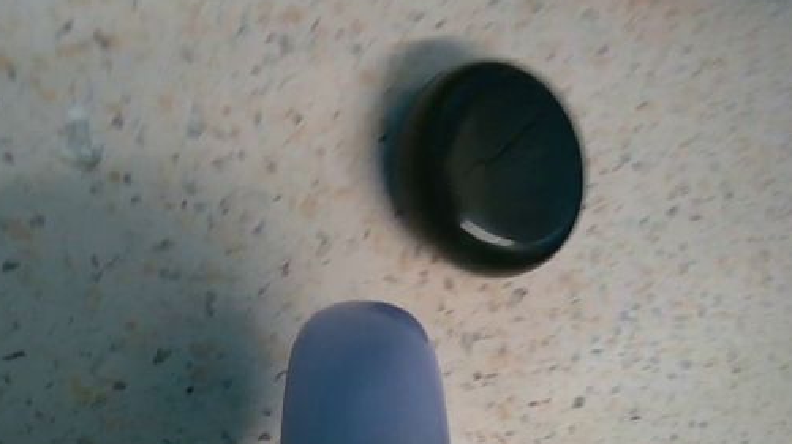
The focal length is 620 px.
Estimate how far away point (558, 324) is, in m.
0.17
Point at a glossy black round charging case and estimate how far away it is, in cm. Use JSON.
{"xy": [494, 166], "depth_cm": 13.2}
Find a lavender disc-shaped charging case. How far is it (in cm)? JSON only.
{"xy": [364, 443], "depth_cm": 6.8}
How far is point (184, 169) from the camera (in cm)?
11.8
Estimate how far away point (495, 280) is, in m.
0.15
